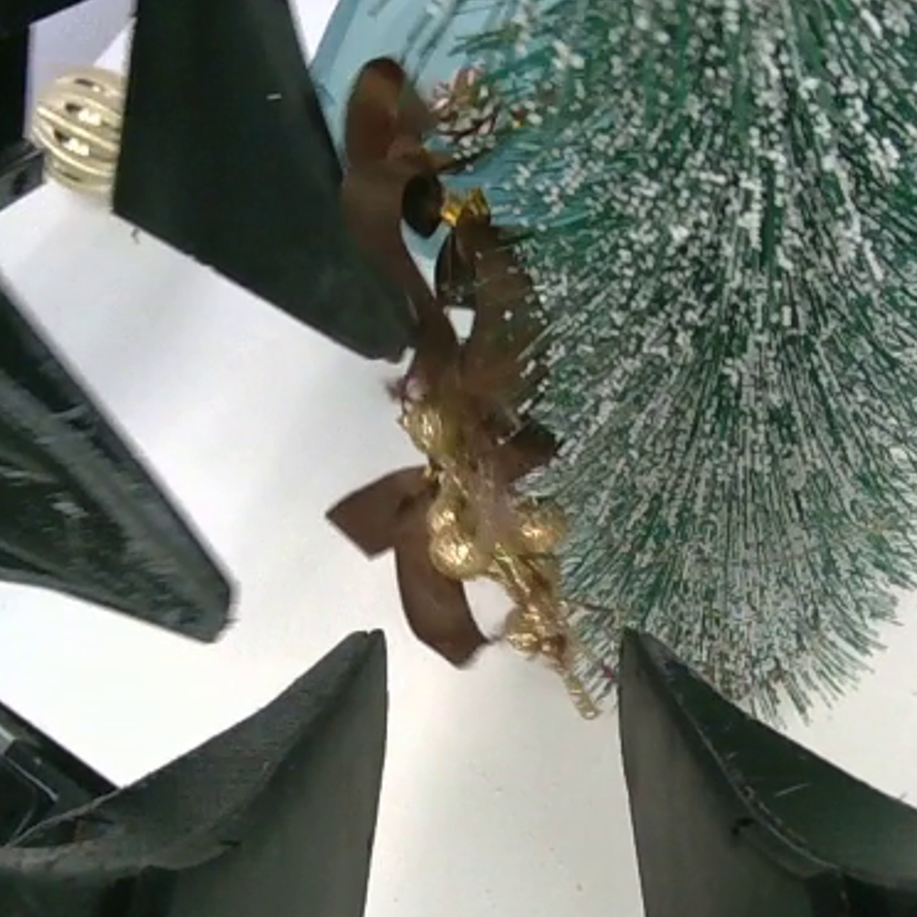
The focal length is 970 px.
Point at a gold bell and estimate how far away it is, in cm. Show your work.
Pixel: (77, 124)
Opposite edges: (70, 189), (83, 69)
Size in the image = √((83 - 70)² + (189 - 69)²) = 121 px
Real size ≈ 7.2 cm
Distance from the camera = focal length · real size / size in the image = 970 · 7.2 / 121 = 57.7 cm
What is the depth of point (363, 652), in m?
0.134
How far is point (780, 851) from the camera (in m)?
0.070
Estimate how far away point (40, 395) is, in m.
0.137
